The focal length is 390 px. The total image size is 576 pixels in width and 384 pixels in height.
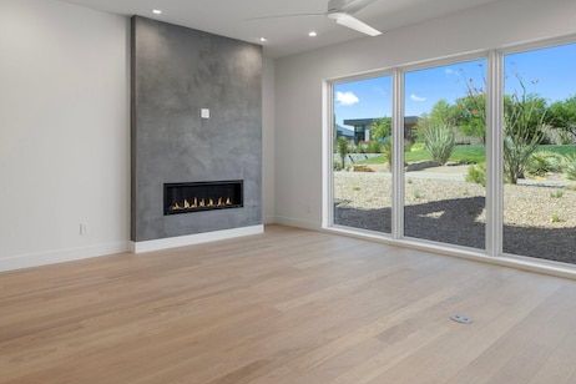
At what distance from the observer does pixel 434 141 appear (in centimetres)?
517

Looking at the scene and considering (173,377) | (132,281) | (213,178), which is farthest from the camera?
(213,178)

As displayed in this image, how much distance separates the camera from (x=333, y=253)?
4.86m

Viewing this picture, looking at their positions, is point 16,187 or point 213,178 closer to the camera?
point 16,187

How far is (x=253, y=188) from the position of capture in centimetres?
596

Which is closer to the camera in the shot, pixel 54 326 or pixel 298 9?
pixel 54 326

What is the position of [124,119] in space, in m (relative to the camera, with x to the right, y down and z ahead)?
(-2.05, -0.91, 4.65)

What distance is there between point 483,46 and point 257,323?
3.87m

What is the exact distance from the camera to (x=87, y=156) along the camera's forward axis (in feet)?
14.3

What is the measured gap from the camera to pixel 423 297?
3460 millimetres

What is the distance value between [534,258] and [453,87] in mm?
2145

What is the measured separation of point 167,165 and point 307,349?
128 inches

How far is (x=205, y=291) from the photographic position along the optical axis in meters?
3.46

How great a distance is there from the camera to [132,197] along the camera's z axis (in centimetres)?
472

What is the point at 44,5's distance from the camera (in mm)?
3891

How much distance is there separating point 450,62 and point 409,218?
2.08 metres

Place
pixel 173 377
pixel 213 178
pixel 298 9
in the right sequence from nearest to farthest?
pixel 173 377 → pixel 298 9 → pixel 213 178

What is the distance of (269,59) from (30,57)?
3.84m

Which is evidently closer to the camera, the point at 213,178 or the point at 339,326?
the point at 339,326

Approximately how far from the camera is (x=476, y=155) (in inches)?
189

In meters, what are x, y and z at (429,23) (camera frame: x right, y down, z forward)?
(1.75, -2.11, 4.84)

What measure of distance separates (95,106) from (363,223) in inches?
159

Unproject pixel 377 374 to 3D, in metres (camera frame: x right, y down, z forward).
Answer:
(0.48, 0.99, 2.25)
